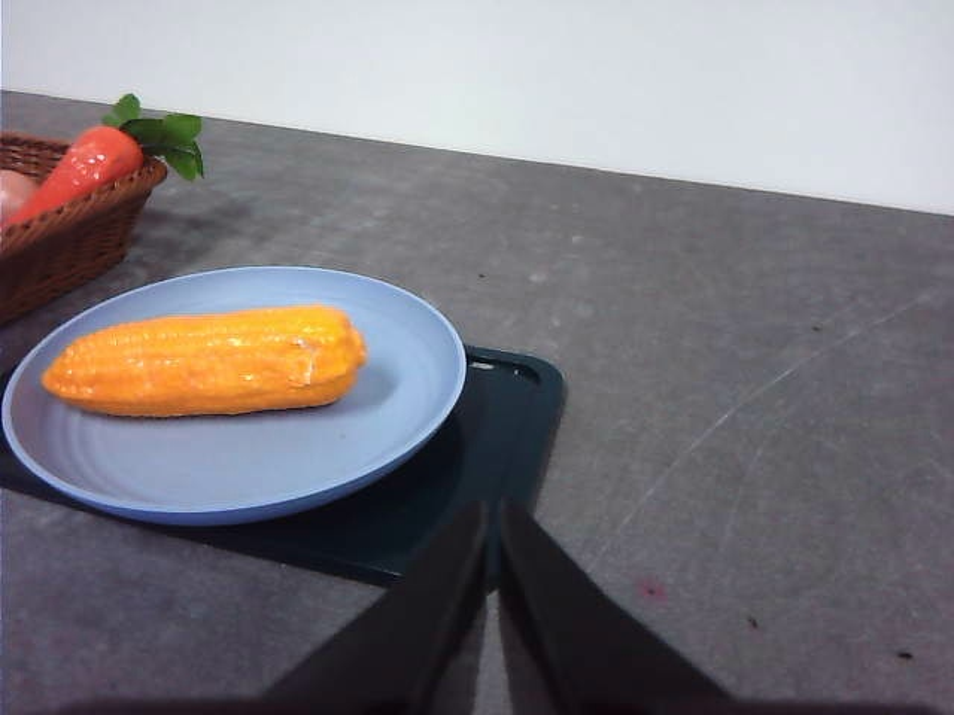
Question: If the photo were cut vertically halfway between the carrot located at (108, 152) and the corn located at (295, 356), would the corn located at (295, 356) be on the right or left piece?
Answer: right

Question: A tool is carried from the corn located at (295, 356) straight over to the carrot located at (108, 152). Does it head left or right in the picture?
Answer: left

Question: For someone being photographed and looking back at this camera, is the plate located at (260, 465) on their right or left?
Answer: right

